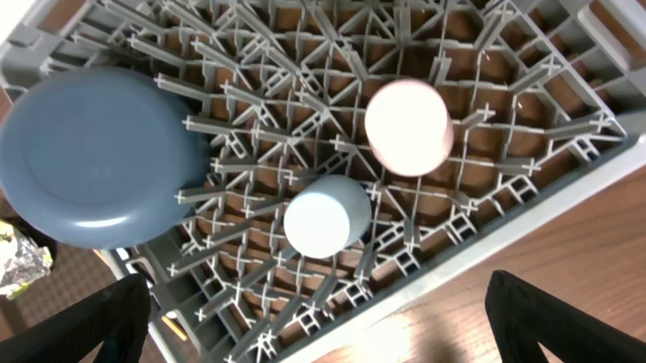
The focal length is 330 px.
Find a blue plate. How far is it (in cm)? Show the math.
Pixel: (96, 156)
Opposite edges: (104, 67), (104, 248)
Size in the image = 248 - 67 = 181 px
True size ≈ 18.4 cm
Distance from the camera = focal length * true size / size in the image = 330 * 18.4 / 181 = 33.5 cm
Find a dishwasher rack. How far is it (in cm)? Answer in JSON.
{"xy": [485, 202], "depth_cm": 32.7}
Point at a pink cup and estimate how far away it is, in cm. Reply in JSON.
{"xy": [406, 127], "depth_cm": 22.8}
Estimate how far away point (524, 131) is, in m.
0.315
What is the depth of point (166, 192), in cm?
32.6
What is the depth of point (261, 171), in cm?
39.2
